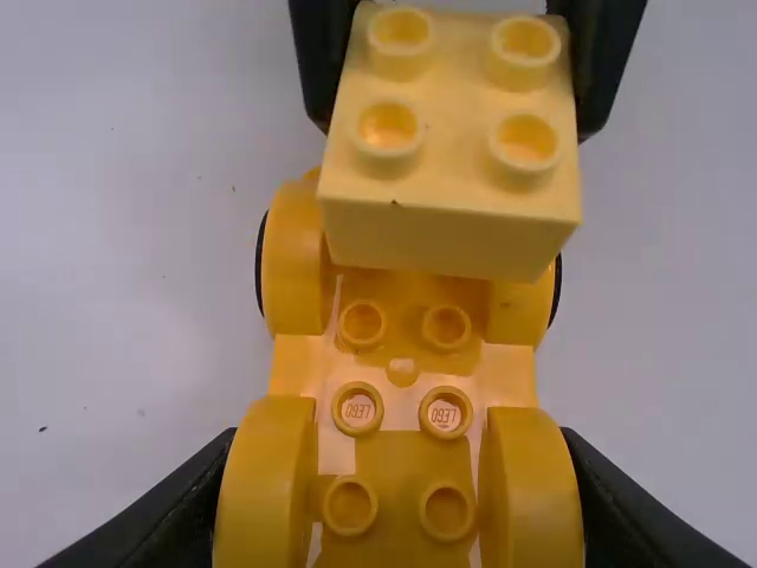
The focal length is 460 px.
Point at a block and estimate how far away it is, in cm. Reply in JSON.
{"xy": [451, 170], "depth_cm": 5.9}
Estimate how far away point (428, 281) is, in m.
0.10
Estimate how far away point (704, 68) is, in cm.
15.1
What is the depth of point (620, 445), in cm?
10.4
